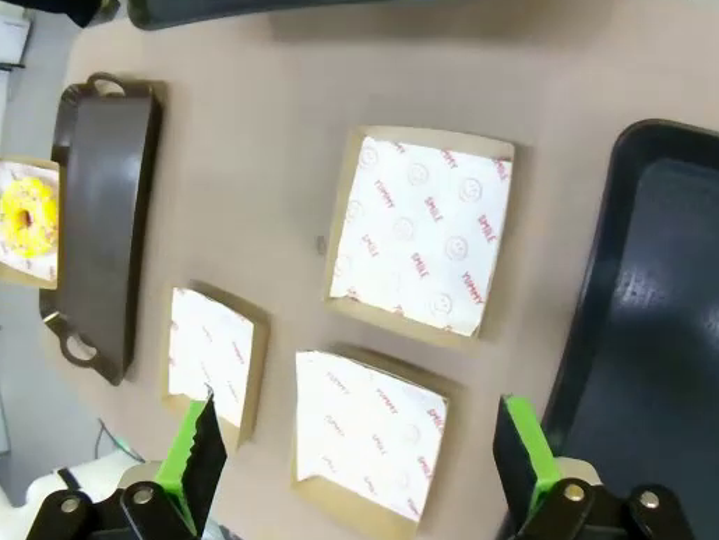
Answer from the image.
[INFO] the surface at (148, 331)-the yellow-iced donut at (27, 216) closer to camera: The yellow-iced donut at (27, 216)
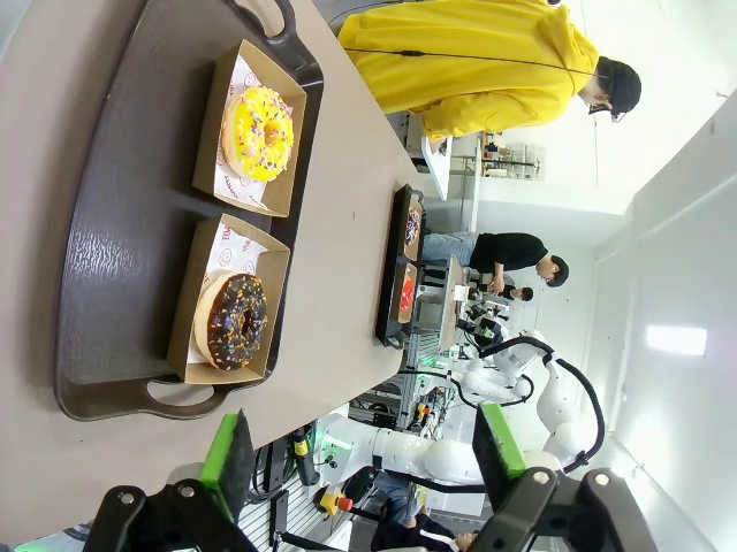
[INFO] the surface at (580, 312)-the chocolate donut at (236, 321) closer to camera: The chocolate donut at (236, 321)
